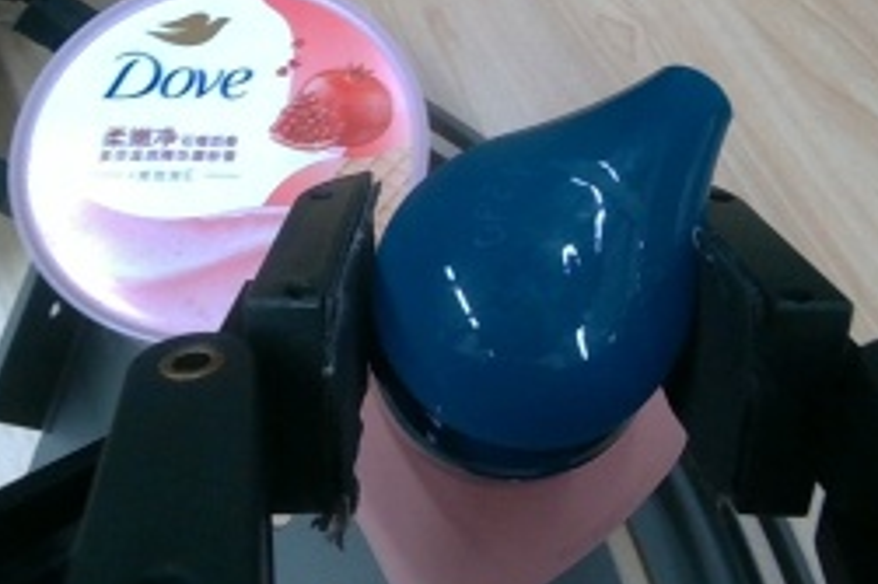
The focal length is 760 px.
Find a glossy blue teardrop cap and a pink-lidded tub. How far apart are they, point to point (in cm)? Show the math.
Glossy blue teardrop cap: at (536, 246), depth ≈ 8.7 cm
Pink-lidded tub: at (229, 92), depth ≈ 18.1 cm
Difference across the image ≈ 6.8 cm
Depth difference = 18.1 - 8.7 = 9.4 cm
Distance = sqrt(difference across the image^2 + depth difference^2) = sqrt(6.8^2 + 9.4^2) = 11.6 cm
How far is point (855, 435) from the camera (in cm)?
6.9
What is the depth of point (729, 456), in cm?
7.9
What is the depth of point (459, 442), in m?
0.088
